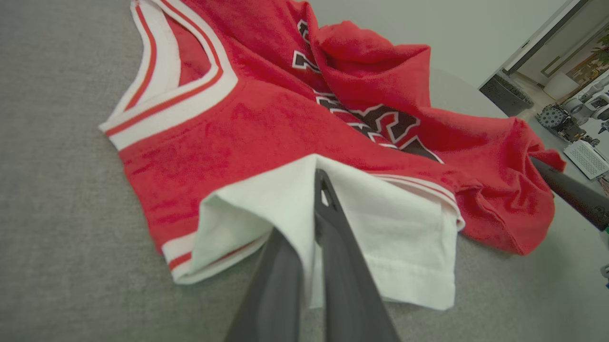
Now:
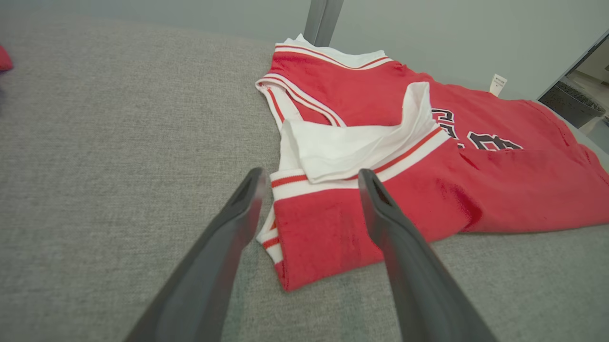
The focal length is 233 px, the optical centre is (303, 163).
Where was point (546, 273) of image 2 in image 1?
hidden
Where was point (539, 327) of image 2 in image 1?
hidden
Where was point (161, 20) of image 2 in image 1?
out of view
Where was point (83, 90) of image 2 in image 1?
out of view
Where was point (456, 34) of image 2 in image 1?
[405, 18]
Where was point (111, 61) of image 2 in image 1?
out of view
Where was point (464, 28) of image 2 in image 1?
[411, 12]
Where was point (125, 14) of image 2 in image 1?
out of view
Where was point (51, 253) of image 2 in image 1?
out of view
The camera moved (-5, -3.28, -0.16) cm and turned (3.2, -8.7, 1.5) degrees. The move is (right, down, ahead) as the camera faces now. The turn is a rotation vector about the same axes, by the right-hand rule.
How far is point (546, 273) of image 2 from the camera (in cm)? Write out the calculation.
In image 1: hidden, so can't triangulate
Depth by eye: about 15.8 cm
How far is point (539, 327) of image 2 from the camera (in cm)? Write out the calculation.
In image 1: hidden, so can't triangulate
Depth by eye: about 13.3 cm
